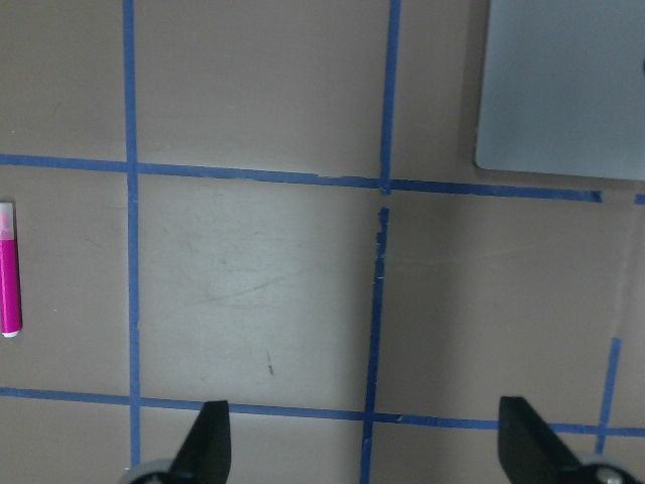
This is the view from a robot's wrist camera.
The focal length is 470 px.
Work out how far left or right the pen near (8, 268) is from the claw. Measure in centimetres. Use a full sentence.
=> Taken left-right from the claw, the pen near (8, 268) is located 32.4 centimetres to the left.
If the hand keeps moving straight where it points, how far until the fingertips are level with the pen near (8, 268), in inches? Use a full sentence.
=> Projected onto the approach axis, the distance from the fingertips to the pen near (8, 268) comes to 11.6 inches.
